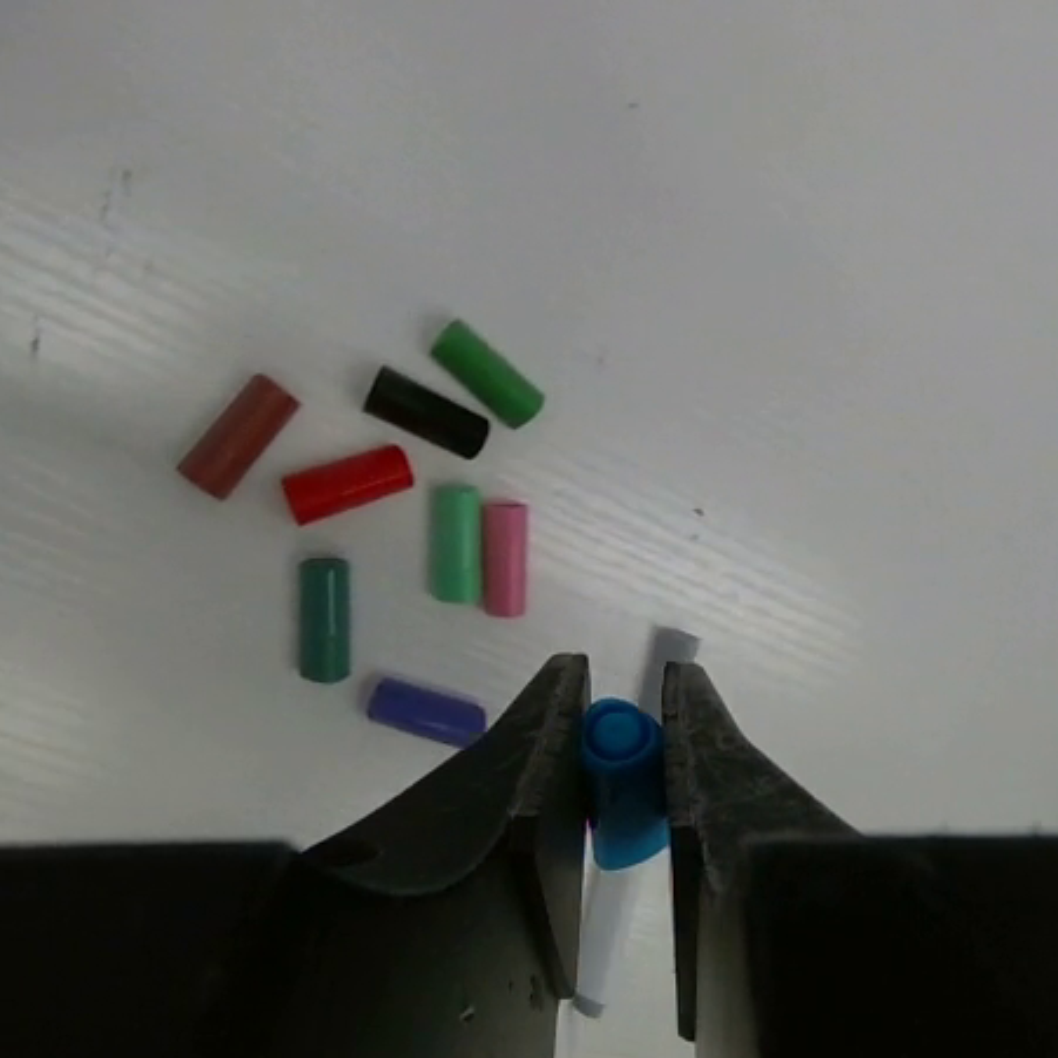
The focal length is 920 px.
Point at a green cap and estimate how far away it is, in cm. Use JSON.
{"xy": [460, 350], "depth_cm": 23.0}
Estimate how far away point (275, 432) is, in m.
0.22
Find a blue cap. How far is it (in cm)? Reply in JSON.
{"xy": [622, 737], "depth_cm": 12.3}
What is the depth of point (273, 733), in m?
0.23
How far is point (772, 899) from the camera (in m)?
0.03
